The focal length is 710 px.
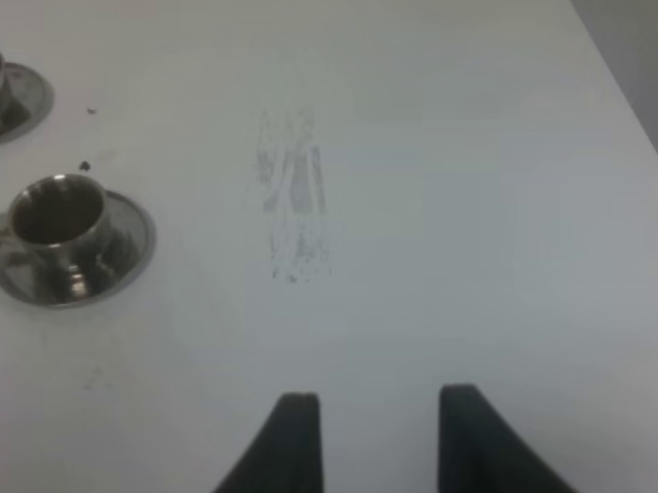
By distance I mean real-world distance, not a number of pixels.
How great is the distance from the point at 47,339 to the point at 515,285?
28.6 cm

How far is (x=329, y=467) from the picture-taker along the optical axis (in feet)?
1.233

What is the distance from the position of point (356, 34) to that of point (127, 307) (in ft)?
1.058

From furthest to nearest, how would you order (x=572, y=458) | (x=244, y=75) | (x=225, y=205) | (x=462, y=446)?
(x=244, y=75), (x=225, y=205), (x=572, y=458), (x=462, y=446)

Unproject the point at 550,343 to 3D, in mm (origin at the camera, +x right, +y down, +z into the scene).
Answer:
(132, 58, 423)

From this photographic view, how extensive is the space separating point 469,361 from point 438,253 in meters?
0.081

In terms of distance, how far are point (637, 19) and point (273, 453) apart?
2.478 feet

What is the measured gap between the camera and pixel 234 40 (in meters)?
0.617

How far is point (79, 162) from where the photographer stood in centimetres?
52.1

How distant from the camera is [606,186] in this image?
0.505 meters

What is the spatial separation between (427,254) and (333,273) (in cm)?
6.4

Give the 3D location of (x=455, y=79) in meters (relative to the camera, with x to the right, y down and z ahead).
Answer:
(0.103, -0.136, 0.582)

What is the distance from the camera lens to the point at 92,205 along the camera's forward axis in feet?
1.464

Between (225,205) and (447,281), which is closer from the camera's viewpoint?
(447,281)

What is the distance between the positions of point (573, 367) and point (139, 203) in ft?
0.988

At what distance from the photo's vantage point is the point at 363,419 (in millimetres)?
393

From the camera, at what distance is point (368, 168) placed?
0.518 metres

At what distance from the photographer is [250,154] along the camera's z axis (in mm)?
528

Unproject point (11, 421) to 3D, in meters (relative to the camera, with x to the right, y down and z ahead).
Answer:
(-0.171, 0.095, 0.393)

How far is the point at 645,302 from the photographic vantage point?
0.442 meters

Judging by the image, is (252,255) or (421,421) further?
(252,255)

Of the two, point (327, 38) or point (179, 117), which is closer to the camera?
point (179, 117)

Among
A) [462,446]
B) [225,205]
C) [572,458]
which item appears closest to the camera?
[462,446]
